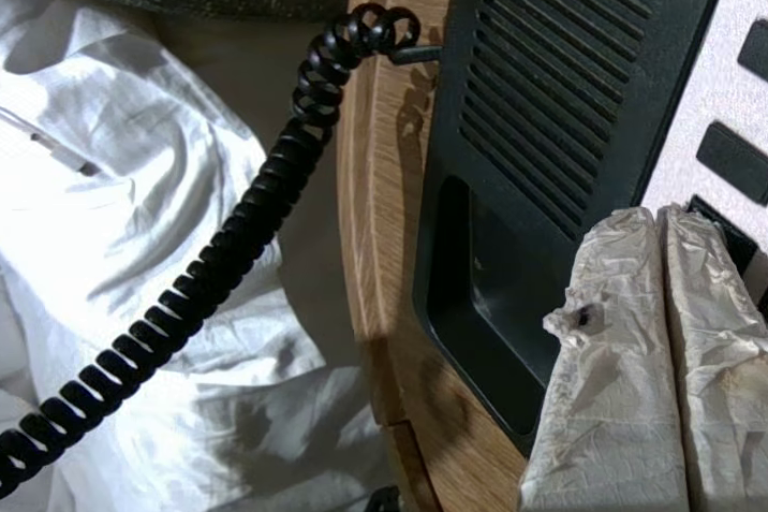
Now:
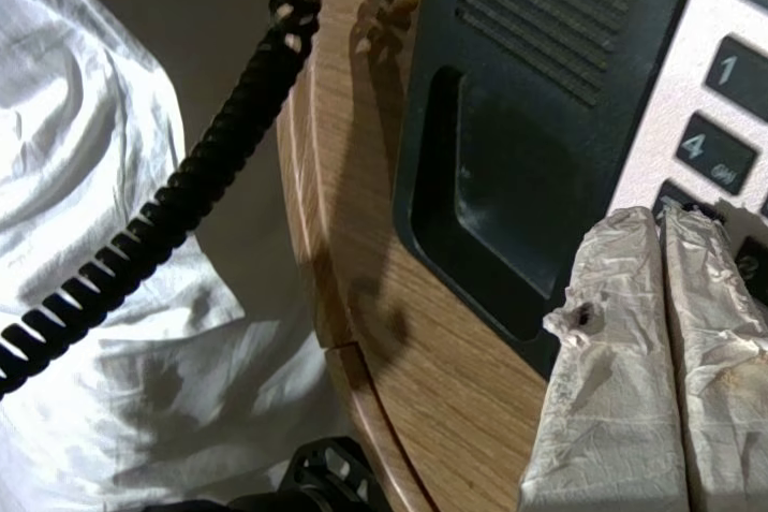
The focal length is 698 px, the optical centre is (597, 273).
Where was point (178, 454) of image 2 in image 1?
[266, 491]
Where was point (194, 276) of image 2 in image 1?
[280, 328]
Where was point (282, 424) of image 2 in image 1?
[363, 463]
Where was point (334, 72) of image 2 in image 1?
[388, 163]
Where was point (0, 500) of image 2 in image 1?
out of view
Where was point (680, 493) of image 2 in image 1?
on the gripper
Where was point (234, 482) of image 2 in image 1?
out of view
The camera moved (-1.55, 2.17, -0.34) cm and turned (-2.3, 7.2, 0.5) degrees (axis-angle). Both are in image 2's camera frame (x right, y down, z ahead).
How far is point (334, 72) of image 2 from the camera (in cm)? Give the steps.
In image 1: (388, 163)
Lens distortion: small
Corrected for the turn = (388, 163) rotated by (2.3, -7.2, -0.5) degrees = (285, 130)
Parallax in y = 130 - 72 = 58 px
Pixels from centre = 130 - 273 = -143 px
Depth = (focal length × move down - pixels from centre × move ahead) / parallax = (698 × 2.17 - (-143) × (-0.34)) / 58 = (1514.66 - 48.62) / 58 = 1466.04 / 58 = 25.3 cm
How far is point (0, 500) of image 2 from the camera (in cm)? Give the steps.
In image 1: out of view, so can't triangulate
Depth ≈ 69.2 cm
